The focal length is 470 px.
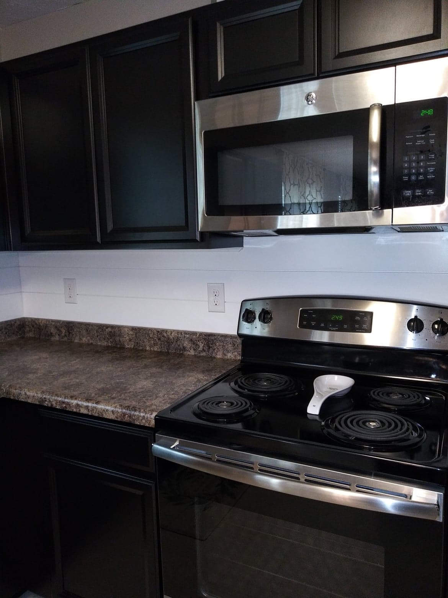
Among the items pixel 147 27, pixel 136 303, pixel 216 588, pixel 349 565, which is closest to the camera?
pixel 349 565

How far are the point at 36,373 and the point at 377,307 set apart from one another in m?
1.19

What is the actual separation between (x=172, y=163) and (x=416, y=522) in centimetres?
123

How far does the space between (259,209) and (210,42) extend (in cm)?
54

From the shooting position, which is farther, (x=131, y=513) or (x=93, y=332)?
(x=93, y=332)

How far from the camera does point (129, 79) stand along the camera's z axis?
1.60 meters

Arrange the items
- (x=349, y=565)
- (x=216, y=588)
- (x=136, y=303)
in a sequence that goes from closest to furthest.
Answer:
(x=349, y=565)
(x=216, y=588)
(x=136, y=303)

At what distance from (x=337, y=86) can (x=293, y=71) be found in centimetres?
15

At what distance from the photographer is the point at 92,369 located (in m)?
1.71

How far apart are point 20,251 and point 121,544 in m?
1.36

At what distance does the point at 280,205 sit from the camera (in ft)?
4.43

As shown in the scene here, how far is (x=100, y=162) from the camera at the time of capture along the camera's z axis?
169cm

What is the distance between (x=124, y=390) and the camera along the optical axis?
146 cm

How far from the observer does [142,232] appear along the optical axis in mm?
1641

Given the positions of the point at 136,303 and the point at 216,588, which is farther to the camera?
the point at 136,303

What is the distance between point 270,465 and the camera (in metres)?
1.10

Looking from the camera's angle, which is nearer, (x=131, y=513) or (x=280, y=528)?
(x=280, y=528)

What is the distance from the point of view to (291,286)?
1.70m

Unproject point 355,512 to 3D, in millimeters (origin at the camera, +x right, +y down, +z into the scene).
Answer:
(286, 462, 1016)

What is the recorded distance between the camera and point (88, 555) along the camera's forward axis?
4.97 feet

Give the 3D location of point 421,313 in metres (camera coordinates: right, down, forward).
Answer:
(0.61, 0.05, 1.44)

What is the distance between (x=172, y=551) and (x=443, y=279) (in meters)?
1.14

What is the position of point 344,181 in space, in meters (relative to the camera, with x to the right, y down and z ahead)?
(0.32, -0.31, 1.25)
